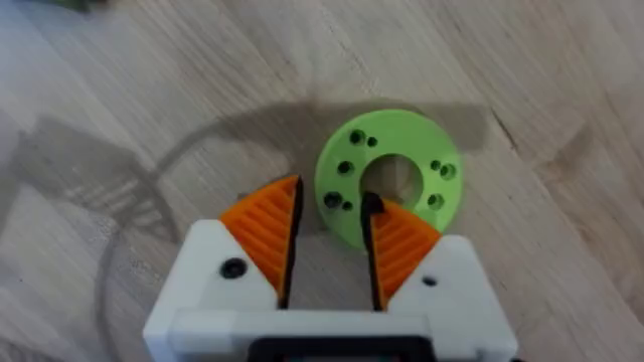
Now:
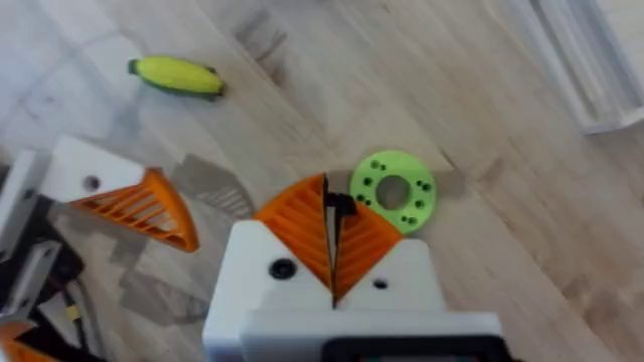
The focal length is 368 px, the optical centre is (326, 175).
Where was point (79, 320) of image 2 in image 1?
out of view
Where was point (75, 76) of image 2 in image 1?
out of view
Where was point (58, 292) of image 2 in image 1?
out of view
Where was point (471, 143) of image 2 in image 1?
[544, 102]
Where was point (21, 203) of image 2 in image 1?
out of view
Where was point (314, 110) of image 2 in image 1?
[278, 34]
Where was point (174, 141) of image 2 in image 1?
[10, 87]
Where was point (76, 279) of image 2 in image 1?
out of view
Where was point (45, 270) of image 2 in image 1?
out of view
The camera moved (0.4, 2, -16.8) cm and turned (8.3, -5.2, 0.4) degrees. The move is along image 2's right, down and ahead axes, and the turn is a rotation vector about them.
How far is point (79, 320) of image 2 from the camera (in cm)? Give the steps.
In image 1: out of view, so can't triangulate
Depth ≈ 39.4 cm
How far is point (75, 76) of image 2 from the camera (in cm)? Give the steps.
In image 1: out of view, so can't triangulate
Depth ≈ 39.6 cm
